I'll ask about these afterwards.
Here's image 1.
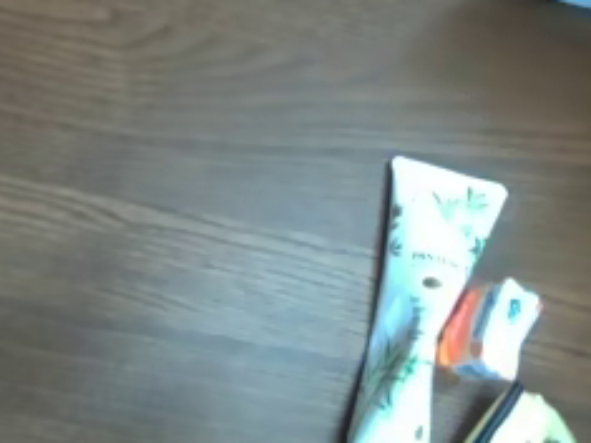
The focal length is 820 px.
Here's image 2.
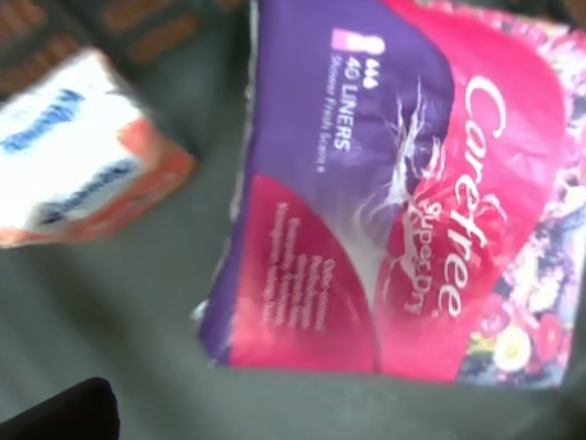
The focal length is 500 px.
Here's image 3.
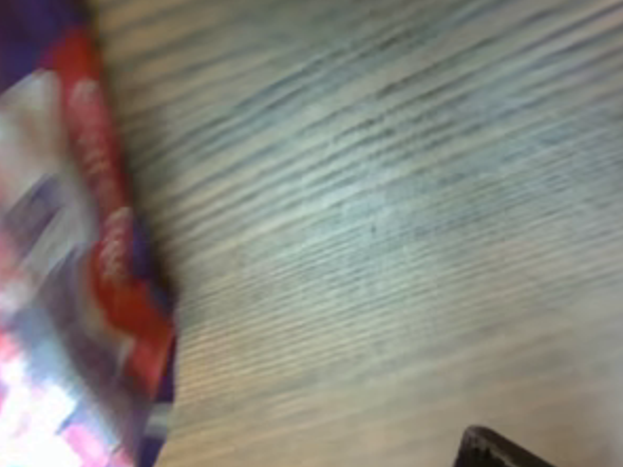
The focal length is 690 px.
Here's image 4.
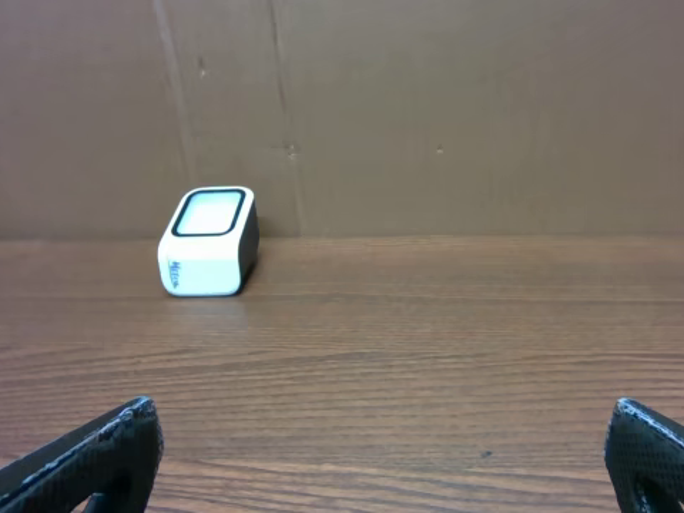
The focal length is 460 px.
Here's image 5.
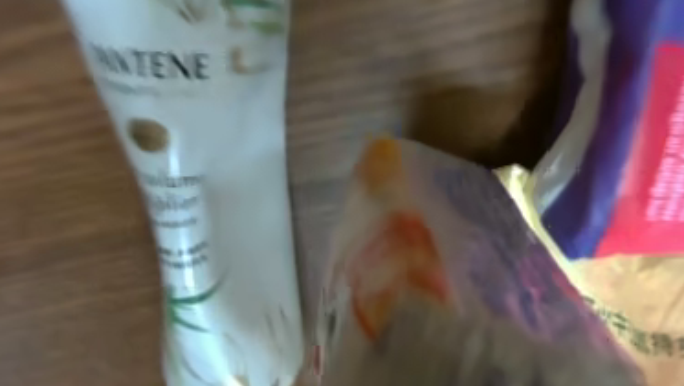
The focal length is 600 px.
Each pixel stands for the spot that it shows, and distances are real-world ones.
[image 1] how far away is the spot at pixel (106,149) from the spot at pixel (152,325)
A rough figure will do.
The spot at pixel (106,149) lies at a distance from the spot at pixel (152,325) of about 114 millimetres.
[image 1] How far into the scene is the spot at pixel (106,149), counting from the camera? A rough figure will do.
The distance between the lens and the spot at pixel (106,149) is 517 millimetres.
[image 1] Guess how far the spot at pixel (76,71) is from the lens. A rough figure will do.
The depth of the spot at pixel (76,71) is 522 millimetres.
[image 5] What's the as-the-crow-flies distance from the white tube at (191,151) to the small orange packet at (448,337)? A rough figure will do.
As the crow flies, the white tube at (191,151) to the small orange packet at (448,337) is 100 millimetres.
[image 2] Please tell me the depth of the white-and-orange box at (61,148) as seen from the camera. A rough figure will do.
The range from the camera to the white-and-orange box at (61,148) is 134 millimetres.
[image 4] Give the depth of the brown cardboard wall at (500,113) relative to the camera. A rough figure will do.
From where the picture was taken, the brown cardboard wall at (500,113) is about 558 millimetres away.
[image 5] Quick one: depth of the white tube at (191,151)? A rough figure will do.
From where the picture was taken, the white tube at (191,151) is about 150 millimetres away.
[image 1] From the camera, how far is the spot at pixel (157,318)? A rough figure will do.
The distance from the camera to the spot at pixel (157,318) comes out to 506 millimetres.
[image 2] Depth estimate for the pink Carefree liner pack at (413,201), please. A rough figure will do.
The camera depth at the pink Carefree liner pack at (413,201) is 154 millimetres.
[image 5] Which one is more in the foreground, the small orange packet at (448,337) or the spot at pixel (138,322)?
The small orange packet at (448,337) and the spot at pixel (138,322) differ in depth, and the closer of them is the small orange packet at (448,337).
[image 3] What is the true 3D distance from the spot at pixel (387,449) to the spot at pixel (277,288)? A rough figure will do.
Measured in 3D, the distance from the spot at pixel (387,449) to the spot at pixel (277,288) is 78 millimetres.
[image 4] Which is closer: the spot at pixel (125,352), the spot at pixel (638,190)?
From the camera's viewpoint, the closer of the spot at pixel (125,352) and the spot at pixel (638,190) is the spot at pixel (125,352).
